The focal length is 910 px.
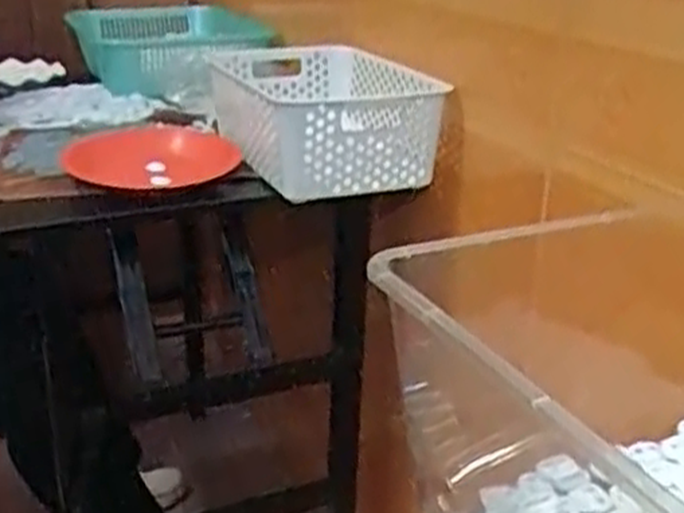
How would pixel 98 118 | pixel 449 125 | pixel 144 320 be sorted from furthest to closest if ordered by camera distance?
pixel 98 118, pixel 144 320, pixel 449 125

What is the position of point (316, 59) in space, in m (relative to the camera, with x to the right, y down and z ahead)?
(-0.035, -0.272, 1.261)

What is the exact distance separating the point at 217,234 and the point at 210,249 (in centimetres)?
2.6

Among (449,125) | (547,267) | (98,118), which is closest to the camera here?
(547,267)

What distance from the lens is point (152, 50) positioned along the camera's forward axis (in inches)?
58.63

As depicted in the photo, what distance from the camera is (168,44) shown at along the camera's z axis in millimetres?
1518

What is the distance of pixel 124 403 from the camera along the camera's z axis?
1.272 m

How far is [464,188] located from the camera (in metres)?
1.038

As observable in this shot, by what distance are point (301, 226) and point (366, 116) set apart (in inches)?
6.11

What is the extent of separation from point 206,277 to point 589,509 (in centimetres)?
69.8

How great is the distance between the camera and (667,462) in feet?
1.717

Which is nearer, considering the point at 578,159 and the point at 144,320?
the point at 578,159

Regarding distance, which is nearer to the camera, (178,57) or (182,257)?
(182,257)

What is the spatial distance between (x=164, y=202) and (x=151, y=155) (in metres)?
0.135

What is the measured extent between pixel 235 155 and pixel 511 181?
0.321 m

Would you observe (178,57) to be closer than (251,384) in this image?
No

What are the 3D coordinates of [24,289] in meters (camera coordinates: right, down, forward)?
(-0.392, 0.041, 1.124)

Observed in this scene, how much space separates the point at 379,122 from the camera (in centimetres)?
98.4

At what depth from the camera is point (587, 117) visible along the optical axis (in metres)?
0.922

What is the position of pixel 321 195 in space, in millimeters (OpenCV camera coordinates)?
(-22, -68, 1013)

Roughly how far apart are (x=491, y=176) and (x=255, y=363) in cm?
40.6

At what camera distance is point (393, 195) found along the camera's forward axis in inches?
41.09

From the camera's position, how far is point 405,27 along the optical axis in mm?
1353
